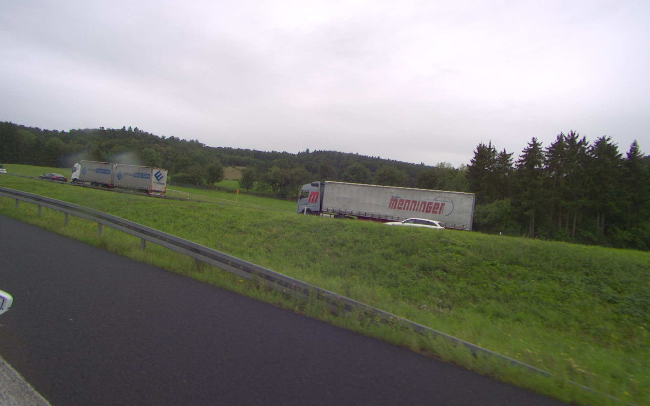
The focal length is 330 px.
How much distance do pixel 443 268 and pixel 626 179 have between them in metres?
60.2

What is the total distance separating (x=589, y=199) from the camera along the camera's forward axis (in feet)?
164

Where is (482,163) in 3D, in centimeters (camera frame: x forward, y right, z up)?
(6143, 2879, 856)

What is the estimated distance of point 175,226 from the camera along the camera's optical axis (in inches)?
498

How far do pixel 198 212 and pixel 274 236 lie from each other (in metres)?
5.32

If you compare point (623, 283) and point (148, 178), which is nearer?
point (623, 283)

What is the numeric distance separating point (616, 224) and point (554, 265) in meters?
59.4

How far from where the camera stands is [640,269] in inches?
317

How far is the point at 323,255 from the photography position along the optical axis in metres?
9.62

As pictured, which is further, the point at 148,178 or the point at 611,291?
the point at 148,178

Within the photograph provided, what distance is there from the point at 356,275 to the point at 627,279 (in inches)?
241

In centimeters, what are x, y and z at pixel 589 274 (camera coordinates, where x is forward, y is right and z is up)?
(815, 641, -147)

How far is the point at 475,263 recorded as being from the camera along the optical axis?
343 inches

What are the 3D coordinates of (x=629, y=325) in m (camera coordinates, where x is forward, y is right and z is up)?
(6.22, 5.65, -2.04)

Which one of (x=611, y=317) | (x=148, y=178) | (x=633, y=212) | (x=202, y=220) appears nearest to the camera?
(x=611, y=317)

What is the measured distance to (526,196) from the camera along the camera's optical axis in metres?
48.6

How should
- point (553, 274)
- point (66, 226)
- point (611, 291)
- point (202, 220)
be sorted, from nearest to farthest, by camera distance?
point (611, 291)
point (553, 274)
point (66, 226)
point (202, 220)

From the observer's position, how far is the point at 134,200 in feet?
58.9

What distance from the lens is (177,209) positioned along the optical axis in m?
14.8

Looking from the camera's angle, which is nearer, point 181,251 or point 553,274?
point 181,251

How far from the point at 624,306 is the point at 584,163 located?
55.9 m

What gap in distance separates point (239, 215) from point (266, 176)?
66.4 meters

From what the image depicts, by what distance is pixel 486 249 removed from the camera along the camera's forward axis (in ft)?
30.8
